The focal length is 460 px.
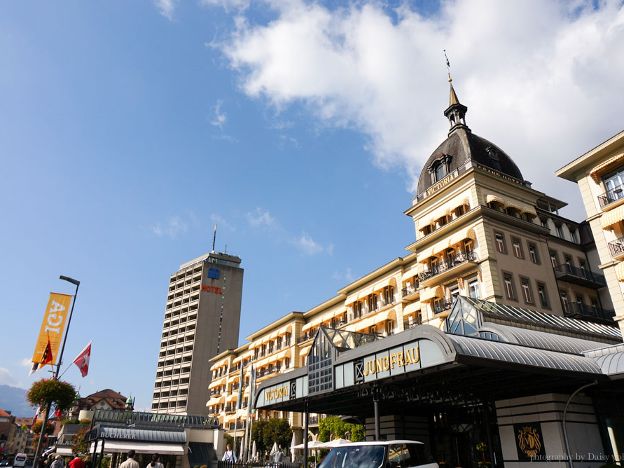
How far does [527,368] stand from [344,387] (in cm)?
760

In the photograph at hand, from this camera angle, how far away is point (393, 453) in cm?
1175

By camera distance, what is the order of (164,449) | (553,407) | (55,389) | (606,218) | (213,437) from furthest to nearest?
(213,437), (164,449), (606,218), (55,389), (553,407)

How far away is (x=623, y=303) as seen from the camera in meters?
25.9

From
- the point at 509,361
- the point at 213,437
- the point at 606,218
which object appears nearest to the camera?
the point at 509,361

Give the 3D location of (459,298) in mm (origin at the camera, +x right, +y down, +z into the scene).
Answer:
(7853, 3465, 24633)

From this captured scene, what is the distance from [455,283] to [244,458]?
20.2 meters

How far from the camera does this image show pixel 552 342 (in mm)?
20058

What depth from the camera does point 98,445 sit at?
37.5 m

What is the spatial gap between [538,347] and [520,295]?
14.1 metres

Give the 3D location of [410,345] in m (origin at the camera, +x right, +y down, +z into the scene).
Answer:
(3.44, 3.90, 16.01)

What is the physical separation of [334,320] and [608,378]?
3495 centimetres

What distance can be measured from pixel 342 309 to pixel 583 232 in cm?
2343

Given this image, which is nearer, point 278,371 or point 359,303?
point 359,303

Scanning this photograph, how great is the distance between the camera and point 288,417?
51439 millimetres

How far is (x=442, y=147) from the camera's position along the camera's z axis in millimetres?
40120

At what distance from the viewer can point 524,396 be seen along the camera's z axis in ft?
60.7

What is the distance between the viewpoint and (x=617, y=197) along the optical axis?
27.1m

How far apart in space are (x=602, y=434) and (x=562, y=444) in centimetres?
195

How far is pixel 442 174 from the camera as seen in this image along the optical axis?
3835 cm

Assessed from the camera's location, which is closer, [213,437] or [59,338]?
[59,338]

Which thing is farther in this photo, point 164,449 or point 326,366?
point 164,449

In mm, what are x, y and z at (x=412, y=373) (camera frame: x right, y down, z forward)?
(3522, 4897, 16172)
